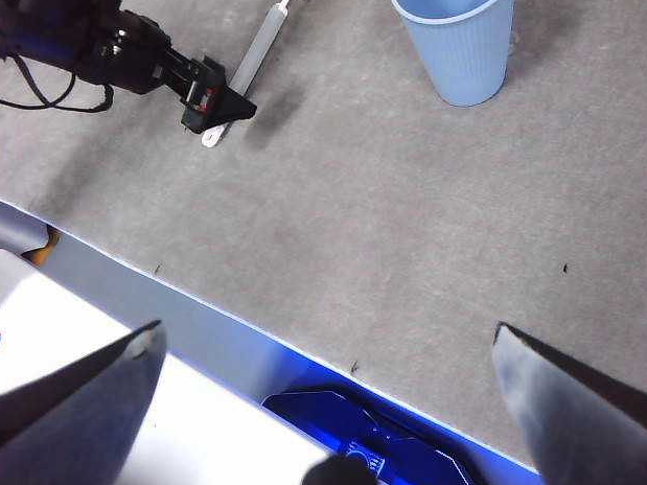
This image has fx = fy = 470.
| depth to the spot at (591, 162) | 33.6 cm |
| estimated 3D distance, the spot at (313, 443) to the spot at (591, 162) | 28.5 cm |
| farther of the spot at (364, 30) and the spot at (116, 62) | the spot at (364, 30) |
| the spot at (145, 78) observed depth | 38.2 cm |
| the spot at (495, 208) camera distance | 35.1 cm |
